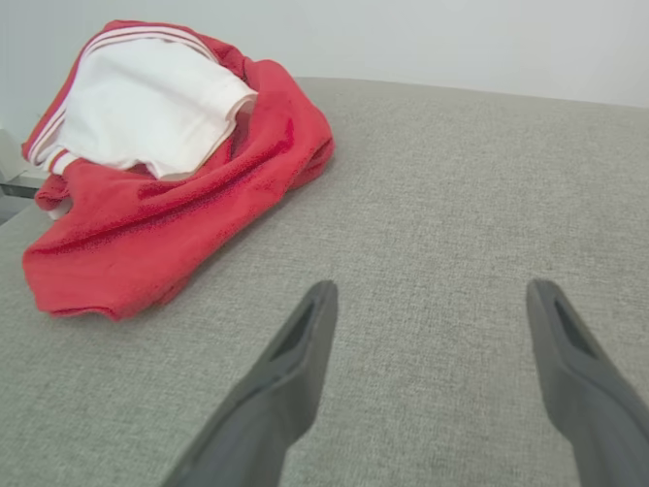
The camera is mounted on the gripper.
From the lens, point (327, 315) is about 10 cm away.
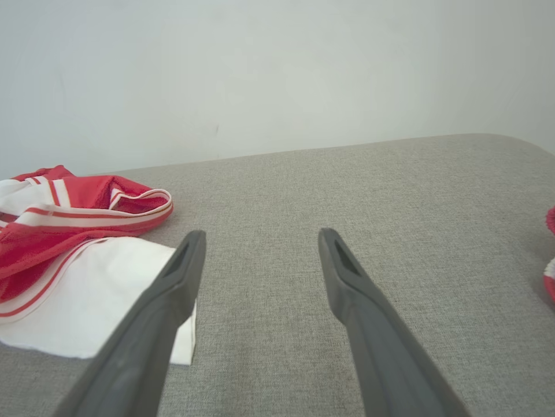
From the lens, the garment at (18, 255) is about 19 cm away.
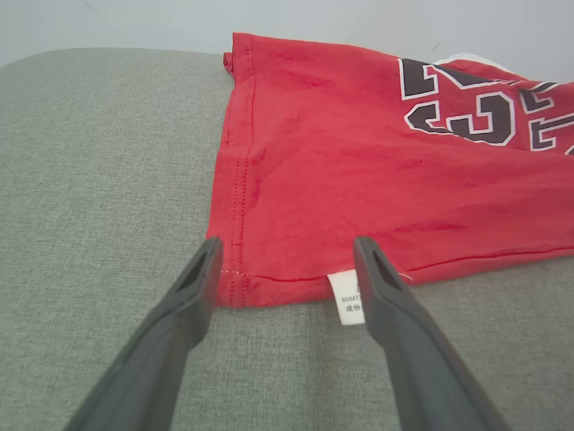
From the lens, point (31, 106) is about 26 cm away.
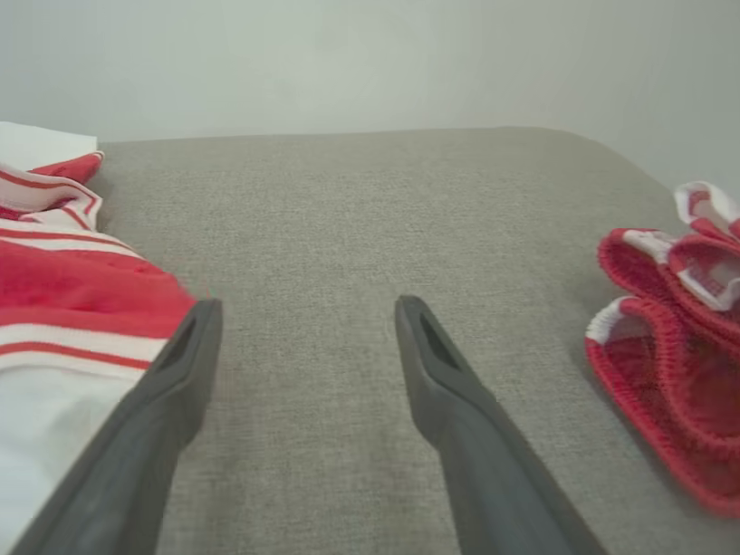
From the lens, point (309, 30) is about 49 cm away.
